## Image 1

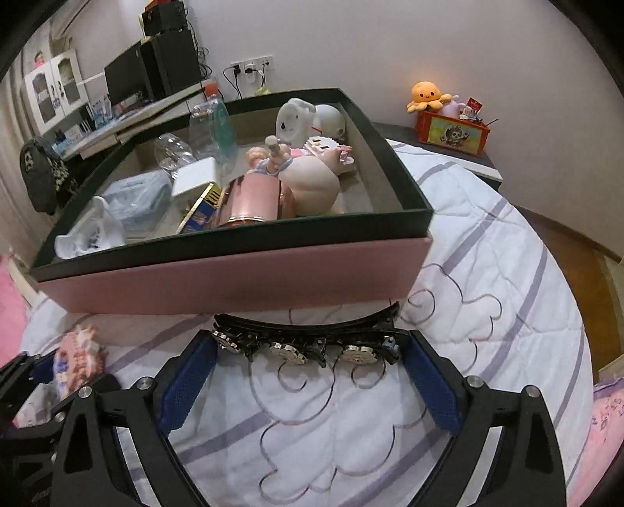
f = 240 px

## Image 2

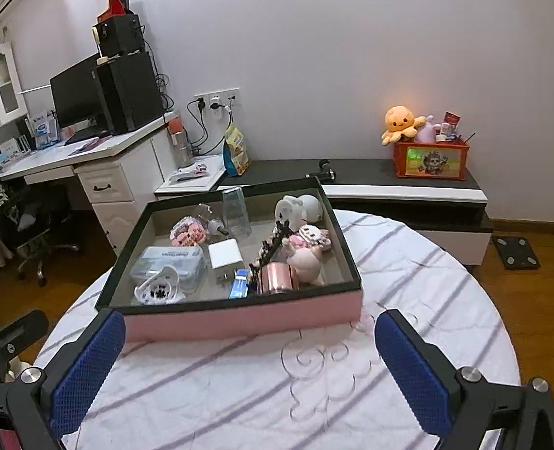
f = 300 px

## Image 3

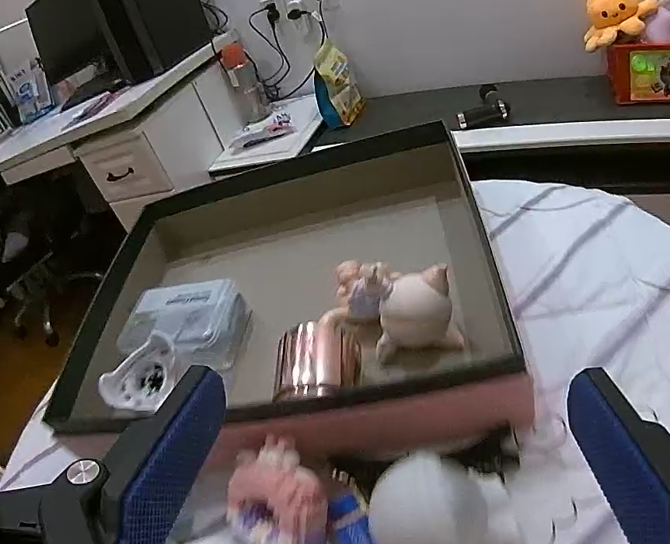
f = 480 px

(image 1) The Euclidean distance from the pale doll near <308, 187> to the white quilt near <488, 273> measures 12.6 cm.
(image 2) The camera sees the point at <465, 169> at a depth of 117.6 cm.
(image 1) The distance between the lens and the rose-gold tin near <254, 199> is 11.7 cm.
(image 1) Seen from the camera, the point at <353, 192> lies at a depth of 17.6 cm.
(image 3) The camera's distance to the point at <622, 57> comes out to 87.4 cm.
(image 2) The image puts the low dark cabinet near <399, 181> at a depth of 117.0 cm.
